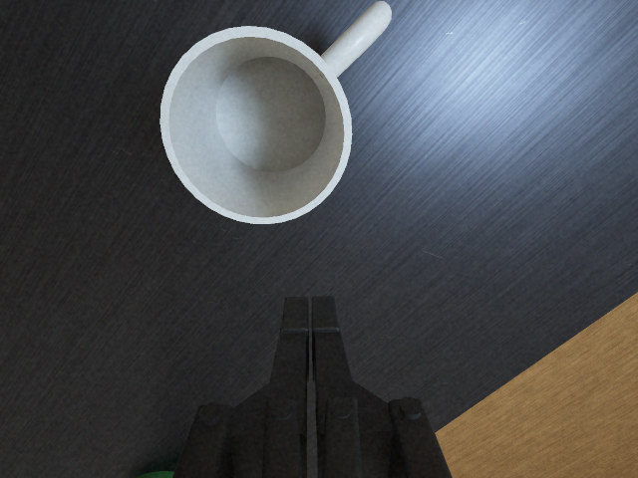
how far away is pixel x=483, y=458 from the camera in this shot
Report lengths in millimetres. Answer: Approx. 1564 mm
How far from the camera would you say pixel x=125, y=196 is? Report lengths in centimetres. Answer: Approx. 21 cm
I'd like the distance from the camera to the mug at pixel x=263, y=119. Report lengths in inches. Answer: Approx. 8 in
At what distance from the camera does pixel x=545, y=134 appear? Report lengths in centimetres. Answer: Approx. 21 cm
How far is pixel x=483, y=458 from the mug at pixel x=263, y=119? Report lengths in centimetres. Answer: Approx. 197 cm
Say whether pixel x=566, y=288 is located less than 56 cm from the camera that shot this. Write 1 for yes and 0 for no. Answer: 1
